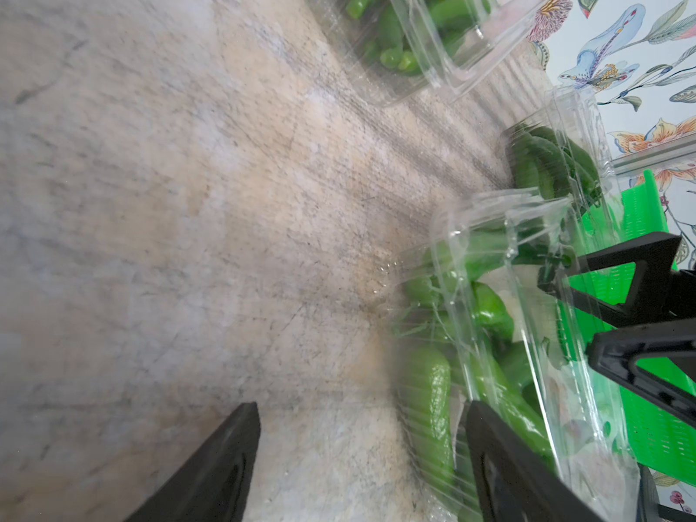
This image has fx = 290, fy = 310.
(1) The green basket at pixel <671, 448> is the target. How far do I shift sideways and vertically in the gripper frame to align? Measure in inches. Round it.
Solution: Right 12 inches; down 8 inches
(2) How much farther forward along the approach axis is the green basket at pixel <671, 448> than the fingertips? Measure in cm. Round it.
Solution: 12 centimeters
